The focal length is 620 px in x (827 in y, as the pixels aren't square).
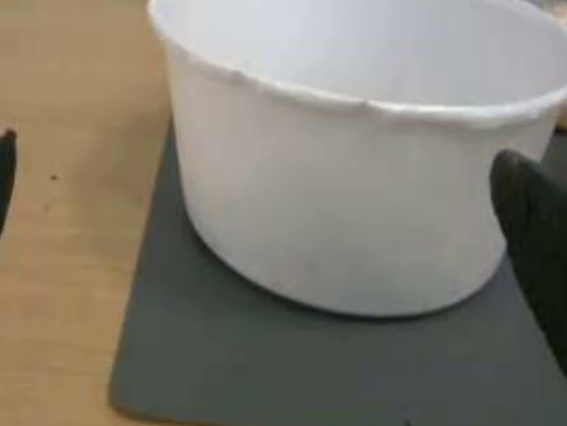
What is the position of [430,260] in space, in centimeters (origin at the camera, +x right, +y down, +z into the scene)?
(6.5, 1.6, 29.2)

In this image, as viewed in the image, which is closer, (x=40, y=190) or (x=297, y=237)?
(x=297, y=237)

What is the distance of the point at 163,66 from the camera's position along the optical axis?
0.543 meters

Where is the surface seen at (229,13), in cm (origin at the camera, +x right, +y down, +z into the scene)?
(-3.6, -10.0, 40.6)

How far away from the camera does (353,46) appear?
0.443 m

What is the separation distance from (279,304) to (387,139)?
0.295ft

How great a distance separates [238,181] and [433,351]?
0.107 m

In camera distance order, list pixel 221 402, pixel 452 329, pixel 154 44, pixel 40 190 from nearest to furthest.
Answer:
pixel 221 402 → pixel 452 329 → pixel 40 190 → pixel 154 44

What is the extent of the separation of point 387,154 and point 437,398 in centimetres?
8.2

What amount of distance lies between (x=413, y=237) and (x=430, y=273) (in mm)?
22

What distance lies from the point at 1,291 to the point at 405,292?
0.197 m

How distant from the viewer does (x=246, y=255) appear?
304 mm

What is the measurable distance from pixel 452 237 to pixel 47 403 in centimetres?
18.4

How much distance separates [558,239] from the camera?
107 millimetres

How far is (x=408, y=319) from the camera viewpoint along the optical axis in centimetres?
31.1

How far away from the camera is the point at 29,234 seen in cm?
33.3

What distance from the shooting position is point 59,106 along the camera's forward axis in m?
0.462

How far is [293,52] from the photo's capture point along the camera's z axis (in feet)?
1.437

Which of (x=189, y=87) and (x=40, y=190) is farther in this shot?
(x=40, y=190)

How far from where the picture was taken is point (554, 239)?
0.356 feet

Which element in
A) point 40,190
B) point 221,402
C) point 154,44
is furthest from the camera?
point 154,44

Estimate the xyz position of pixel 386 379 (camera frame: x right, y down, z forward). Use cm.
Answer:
(4.4, 5.4, 28.0)
